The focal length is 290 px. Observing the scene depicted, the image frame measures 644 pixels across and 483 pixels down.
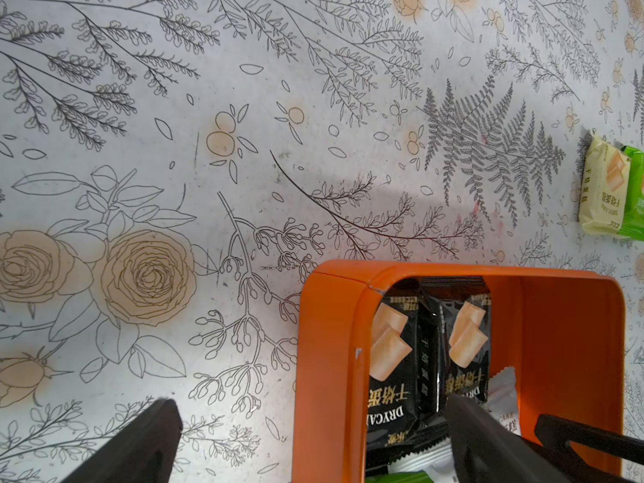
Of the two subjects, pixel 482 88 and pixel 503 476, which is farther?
pixel 482 88

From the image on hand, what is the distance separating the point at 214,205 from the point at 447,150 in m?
0.156

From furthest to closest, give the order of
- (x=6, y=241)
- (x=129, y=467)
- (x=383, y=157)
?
(x=383, y=157), (x=6, y=241), (x=129, y=467)

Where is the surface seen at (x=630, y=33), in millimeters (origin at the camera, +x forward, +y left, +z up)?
(310, -307, 195)

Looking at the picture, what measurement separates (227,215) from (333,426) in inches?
3.81

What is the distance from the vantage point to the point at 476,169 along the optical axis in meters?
0.213

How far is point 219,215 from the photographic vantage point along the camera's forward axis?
0.442 ft

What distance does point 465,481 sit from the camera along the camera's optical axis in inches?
3.39

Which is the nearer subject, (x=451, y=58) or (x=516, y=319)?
(x=451, y=58)

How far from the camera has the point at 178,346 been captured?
0.126m

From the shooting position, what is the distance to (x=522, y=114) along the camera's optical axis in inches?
9.27

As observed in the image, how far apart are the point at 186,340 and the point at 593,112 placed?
14.88 inches

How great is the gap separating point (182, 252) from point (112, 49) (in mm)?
84

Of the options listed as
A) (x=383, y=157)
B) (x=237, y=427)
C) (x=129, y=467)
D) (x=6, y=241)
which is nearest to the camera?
(x=129, y=467)

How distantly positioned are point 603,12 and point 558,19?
7.7 cm

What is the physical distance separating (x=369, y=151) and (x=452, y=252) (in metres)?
0.089

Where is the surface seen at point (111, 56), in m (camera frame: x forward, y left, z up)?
(0.116, 0.088, 0.072)

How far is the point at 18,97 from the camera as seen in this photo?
10.2 centimetres

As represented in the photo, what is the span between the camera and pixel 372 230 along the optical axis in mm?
174

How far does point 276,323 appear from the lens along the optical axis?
0.482ft

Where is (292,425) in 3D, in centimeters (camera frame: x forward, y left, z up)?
(15.0, 1.6, -9.1)

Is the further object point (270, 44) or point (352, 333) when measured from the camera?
point (270, 44)

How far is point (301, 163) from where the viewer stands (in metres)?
0.154
